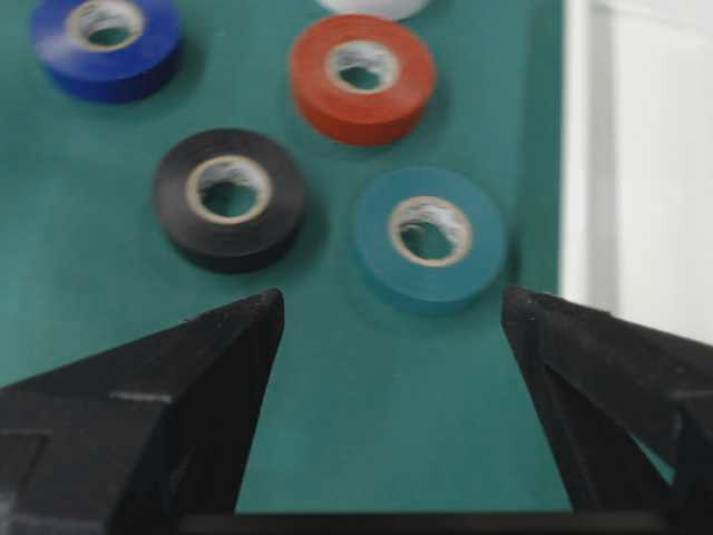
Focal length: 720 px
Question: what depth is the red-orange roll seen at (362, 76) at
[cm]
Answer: 39.4 centimeters

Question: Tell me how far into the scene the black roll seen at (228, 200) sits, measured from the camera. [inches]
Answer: 13.9 inches

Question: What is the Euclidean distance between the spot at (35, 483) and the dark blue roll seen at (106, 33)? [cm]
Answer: 36.0 centimeters

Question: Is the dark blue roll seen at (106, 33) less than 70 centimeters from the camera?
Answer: yes

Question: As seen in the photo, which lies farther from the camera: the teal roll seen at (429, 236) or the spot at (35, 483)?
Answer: the teal roll seen at (429, 236)

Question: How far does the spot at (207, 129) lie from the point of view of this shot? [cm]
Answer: 36.9 centimeters

